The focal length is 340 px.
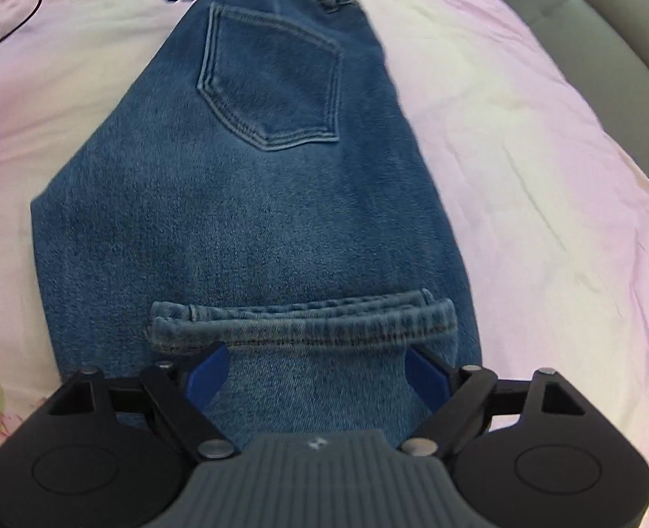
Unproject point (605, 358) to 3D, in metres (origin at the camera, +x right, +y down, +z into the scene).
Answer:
(0.297, 0.097, 0.262)

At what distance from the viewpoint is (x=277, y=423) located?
157mm

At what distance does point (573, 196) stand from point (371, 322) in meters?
0.358

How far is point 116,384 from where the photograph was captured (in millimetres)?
79

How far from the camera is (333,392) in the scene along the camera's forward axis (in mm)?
170

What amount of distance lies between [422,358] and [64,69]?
1.147ft

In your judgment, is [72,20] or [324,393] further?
[72,20]

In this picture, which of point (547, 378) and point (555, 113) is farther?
point (555, 113)

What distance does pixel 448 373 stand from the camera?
9.8 centimetres

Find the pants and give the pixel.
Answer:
(249, 214)

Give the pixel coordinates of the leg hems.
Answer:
[304,320]

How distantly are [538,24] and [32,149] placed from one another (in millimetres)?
1187

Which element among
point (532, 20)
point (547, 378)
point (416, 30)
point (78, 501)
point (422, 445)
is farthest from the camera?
point (532, 20)

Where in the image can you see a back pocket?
[272, 85]

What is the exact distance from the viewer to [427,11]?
17.08 inches

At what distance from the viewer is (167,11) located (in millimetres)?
266

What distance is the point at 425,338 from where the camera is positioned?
18.4cm

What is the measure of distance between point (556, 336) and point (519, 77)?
1.383 ft

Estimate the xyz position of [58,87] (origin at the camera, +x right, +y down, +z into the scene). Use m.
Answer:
(-0.224, -0.151, 0.197)

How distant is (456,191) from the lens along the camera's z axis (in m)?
0.274
